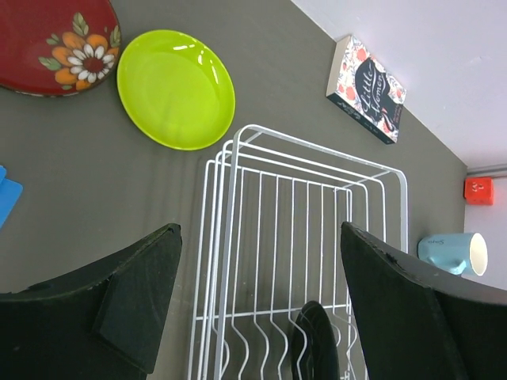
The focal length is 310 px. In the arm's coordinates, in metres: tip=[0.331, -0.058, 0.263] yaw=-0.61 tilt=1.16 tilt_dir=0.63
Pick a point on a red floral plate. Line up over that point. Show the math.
Red floral plate: pixel (55, 43)
Going straight down, the gripper lands at: (132, 240)
Gap right in the picture ~ -0.093 m
Gap up in the picture ~ 0.199 m
Picture right, in the arm's axes = (cos(yaw), sin(yaw)) = (cos(-0.61), sin(-0.61)) = (0.820, -0.573)
Picture up, in the arm's axes = (-sin(yaw), cos(yaw)) = (0.573, 0.820)
Move = gap right * picture right + gap up * picture up = -0.093 * (0.820, -0.573) + 0.199 * (0.573, 0.820) = (0.038, 0.216) m
New position = tip + move = (0.331, -0.058) + (0.038, 0.216) = (0.369, 0.158) m
Distance to move = sqrt(0.038**2 + 0.216**2) = 0.219 m
Lined up already (within 0.02 m)? 0.219 >= 0.02, so no
